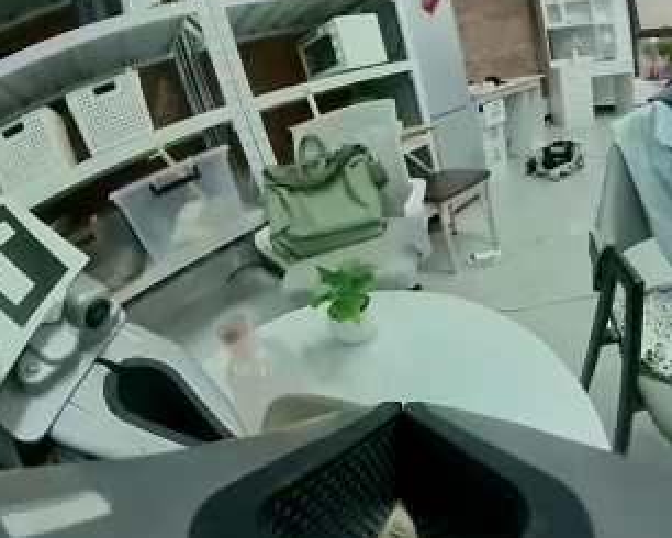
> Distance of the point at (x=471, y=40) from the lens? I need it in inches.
approx. 99.6 in
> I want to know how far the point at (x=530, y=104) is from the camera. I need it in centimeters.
approx. 234.4 cm
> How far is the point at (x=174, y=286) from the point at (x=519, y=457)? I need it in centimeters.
approx. 197.2 cm
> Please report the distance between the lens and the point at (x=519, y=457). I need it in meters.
approx. 0.062 m
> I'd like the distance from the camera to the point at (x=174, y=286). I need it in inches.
approx. 71.0 in
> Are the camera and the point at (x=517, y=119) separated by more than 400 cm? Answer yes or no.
no
